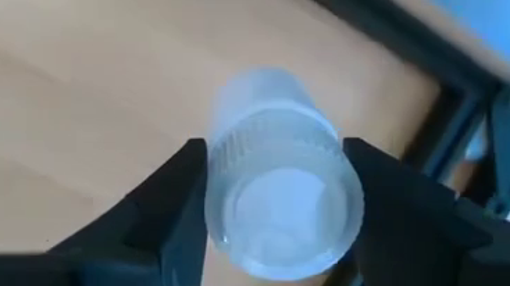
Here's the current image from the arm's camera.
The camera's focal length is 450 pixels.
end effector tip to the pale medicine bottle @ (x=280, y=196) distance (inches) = 1.0
